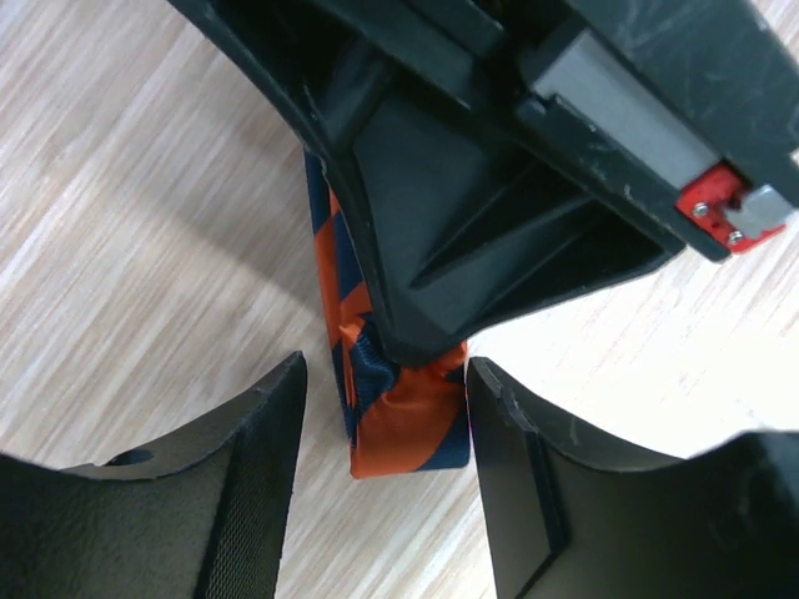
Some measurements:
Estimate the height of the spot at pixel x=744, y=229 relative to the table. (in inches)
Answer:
approximately 3.5 in
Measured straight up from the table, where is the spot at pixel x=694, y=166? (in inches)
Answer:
approximately 3.6 in
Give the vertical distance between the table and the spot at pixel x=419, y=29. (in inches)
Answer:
approximately 3.8 in
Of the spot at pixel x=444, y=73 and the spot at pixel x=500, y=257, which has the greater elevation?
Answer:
the spot at pixel x=444, y=73
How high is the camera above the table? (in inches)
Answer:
approximately 6.0 in
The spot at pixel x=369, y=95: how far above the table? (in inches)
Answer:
approximately 3.3 in
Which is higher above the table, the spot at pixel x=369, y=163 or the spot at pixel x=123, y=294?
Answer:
the spot at pixel x=369, y=163
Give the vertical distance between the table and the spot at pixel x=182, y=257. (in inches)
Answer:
approximately 0.0 in
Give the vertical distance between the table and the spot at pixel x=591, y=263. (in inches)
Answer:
approximately 2.4 in
